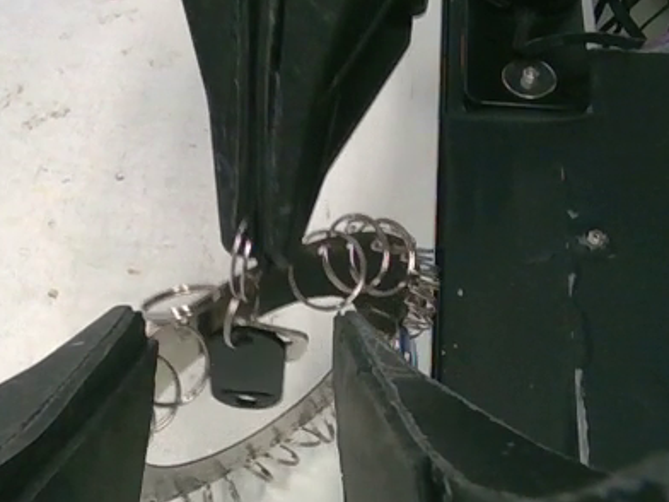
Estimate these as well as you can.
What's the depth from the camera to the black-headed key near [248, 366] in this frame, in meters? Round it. roughly 0.20 m
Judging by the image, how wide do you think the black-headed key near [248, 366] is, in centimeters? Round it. roughly 2 cm
